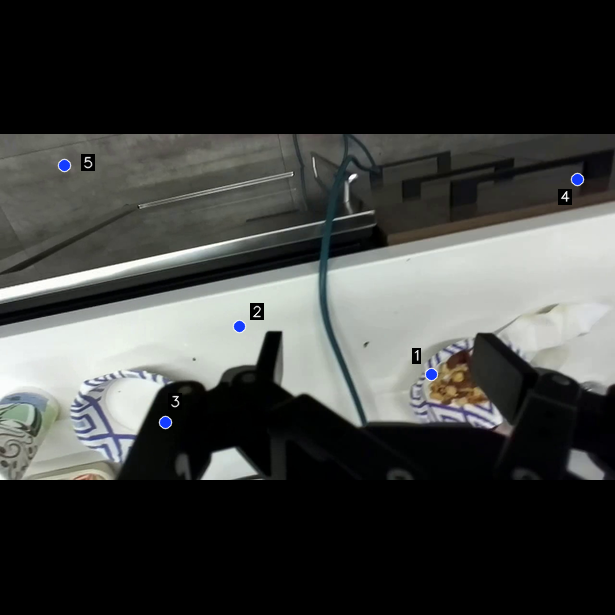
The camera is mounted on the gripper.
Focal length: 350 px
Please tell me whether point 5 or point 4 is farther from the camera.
point 5

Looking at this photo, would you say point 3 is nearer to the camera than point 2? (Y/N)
Y

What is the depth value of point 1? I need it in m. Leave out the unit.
0.442

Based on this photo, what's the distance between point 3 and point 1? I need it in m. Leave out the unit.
0.400

